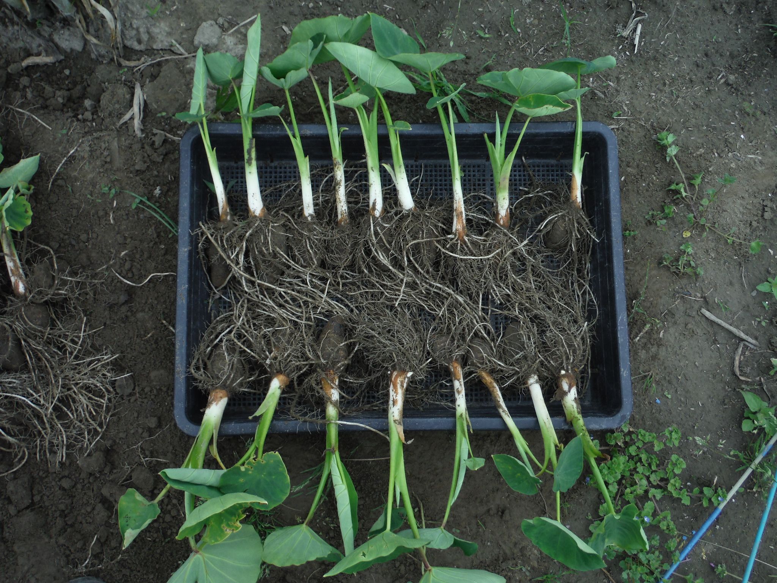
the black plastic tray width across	43.8cm
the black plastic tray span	63.4cm
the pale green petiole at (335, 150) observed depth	94.9cm
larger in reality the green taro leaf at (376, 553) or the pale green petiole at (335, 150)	the pale green petiole
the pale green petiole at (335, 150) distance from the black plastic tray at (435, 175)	17.1cm
